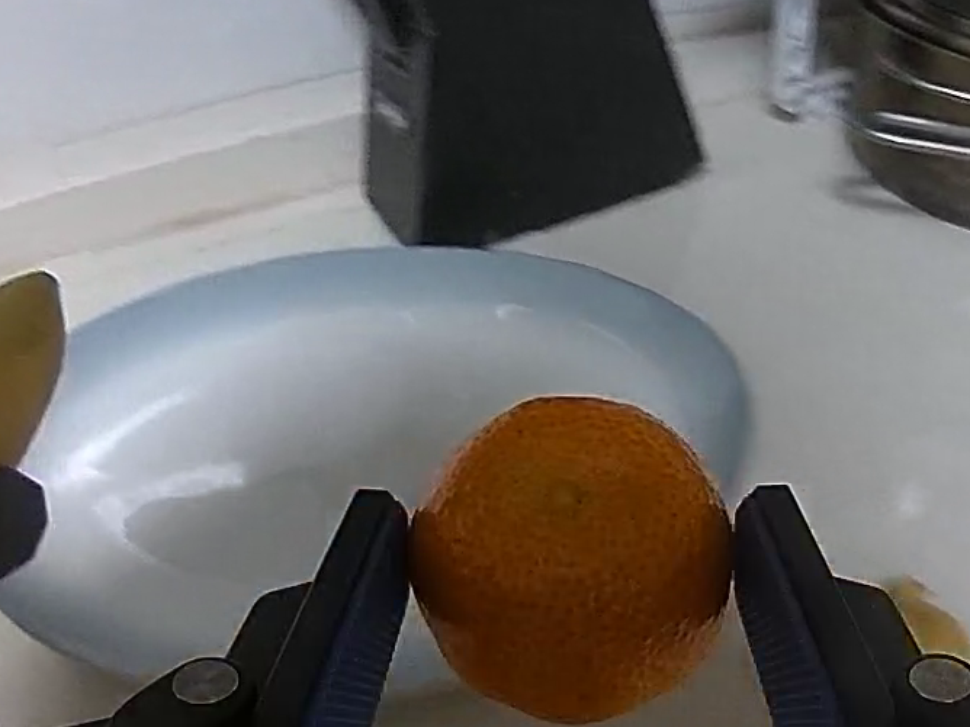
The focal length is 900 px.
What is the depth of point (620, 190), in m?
0.476
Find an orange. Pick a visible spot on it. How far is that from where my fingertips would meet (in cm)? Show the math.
Where the fingertips would meet: at (576, 518), depth ≈ 12.9 cm
Orange: at (568, 543), depth ≈ 10.8 cm
Ahead = object depth − fingertip depth = 10.8 − 12.9 = -2.1 cm
Right of the fingertips ≈ -0.1 cm
Down from the fingertips ≈ -0.3 cm
Total distance = √(ahead² + right² + down²) = √((-2.1)² + (-0.1)² + (-0.3)²) = 2.1 cm
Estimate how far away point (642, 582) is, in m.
0.107
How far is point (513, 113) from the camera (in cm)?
41.7
